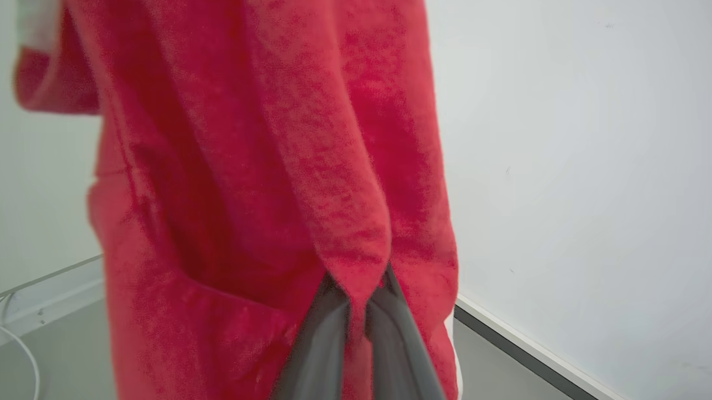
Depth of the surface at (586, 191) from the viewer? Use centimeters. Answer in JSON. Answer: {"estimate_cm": 43.0}
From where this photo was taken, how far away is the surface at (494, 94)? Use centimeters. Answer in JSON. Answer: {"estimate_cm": 48.0}
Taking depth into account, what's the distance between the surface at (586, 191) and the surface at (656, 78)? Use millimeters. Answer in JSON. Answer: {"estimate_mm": 152}
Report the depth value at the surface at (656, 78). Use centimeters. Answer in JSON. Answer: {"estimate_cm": 36.3}
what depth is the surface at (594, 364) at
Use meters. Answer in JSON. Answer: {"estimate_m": 0.456}
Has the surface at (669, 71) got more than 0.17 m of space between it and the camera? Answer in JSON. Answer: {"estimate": true}
